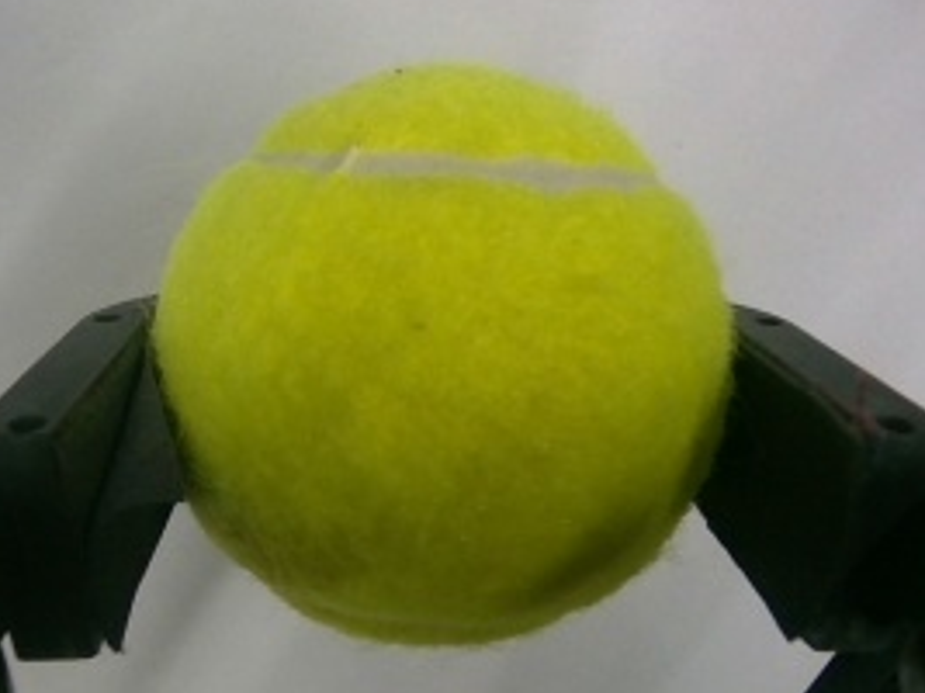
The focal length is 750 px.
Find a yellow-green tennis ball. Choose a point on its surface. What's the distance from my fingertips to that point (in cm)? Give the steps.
Where the fingertips would meet: pixel (425, 363), depth ≈ 10.8 cm
Yellow-green tennis ball: pixel (445, 330), depth ≈ 7.1 cm
Ahead = object depth − fingertip depth = 7.1 − 10.8 = -3.7 cm
Right of the fingertips ≈ 0.0 cm
Down from the fingertips ≈ -0.1 cm
Distance = √(ahead² + right² + down²) = √((-3.7)² + 0.0² + (-0.1)²) = 3.7 cm
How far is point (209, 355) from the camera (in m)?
0.080
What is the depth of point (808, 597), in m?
0.082
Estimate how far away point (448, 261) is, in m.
0.072
